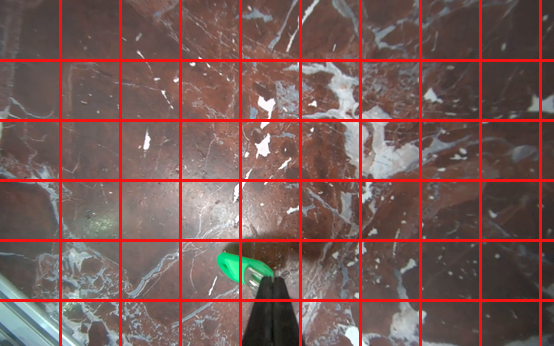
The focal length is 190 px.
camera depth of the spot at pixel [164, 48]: 127 millimetres
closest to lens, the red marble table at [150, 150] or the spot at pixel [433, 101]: the spot at pixel [433, 101]
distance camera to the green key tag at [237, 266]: 123 millimetres
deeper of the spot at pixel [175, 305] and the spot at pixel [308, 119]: the spot at pixel [175, 305]
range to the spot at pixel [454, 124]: 103 millimetres
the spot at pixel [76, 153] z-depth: 148 millimetres
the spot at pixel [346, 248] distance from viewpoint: 119 millimetres
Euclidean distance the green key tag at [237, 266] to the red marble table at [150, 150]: 95 millimetres
